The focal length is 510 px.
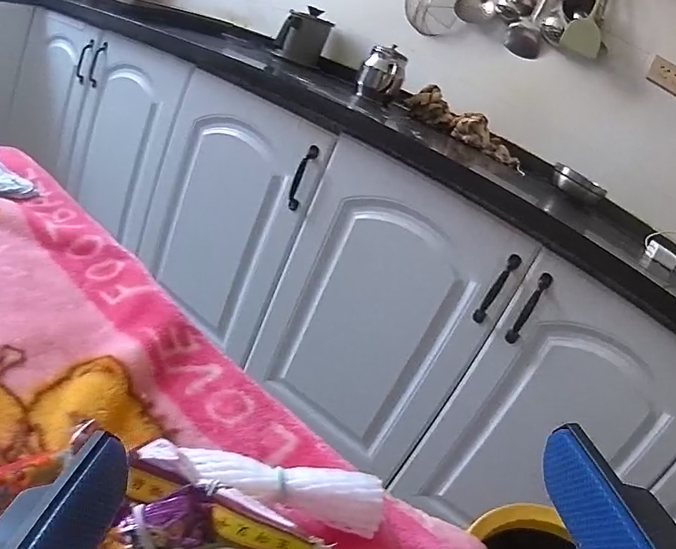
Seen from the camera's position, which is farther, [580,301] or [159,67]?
[159,67]

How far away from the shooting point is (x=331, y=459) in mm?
375

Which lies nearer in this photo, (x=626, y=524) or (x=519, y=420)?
(x=626, y=524)

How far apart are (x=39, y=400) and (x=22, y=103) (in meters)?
1.535

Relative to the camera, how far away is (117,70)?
3.760 feet

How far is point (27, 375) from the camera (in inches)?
12.51

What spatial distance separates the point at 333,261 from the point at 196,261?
35.7 cm

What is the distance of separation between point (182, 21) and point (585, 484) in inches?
58.18

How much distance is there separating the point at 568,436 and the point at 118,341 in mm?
360

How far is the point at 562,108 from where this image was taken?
3.857 ft

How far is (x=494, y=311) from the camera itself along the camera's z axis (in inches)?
31.47

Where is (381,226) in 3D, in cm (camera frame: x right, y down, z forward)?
(7.4, -8.3, 87.3)

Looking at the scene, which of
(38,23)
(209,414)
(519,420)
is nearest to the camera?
(209,414)

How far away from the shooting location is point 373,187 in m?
0.868

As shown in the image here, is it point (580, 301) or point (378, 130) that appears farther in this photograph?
point (378, 130)

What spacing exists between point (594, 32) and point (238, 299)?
1.045 m

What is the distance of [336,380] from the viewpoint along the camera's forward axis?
0.982 meters

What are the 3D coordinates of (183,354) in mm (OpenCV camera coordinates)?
(-131, 67, 419)

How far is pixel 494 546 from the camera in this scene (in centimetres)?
47.1

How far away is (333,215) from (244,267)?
0.792ft

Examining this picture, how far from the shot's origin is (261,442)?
0.368 m

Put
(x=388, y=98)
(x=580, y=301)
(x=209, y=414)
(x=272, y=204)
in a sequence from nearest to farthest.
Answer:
(x=209, y=414) < (x=580, y=301) < (x=272, y=204) < (x=388, y=98)

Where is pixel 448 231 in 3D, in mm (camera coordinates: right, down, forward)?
(179, -71, 815)
